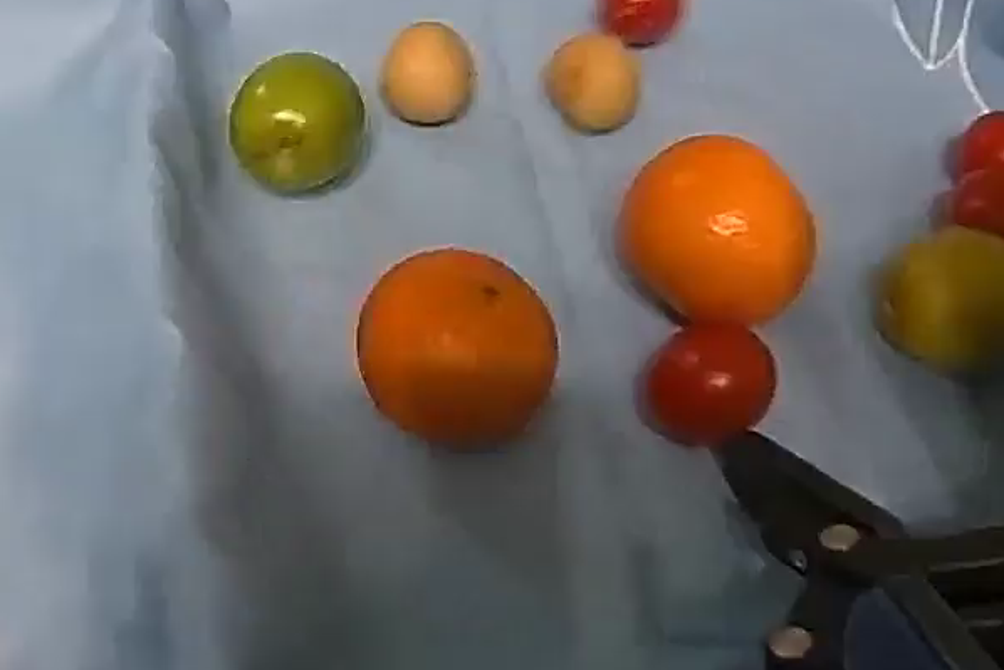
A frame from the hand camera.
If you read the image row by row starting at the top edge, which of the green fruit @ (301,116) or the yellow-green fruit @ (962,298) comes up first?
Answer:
the green fruit
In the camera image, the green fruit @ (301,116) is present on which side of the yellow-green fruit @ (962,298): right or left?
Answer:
left
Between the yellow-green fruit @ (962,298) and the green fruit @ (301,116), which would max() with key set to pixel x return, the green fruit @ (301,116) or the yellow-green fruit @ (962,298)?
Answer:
the yellow-green fruit
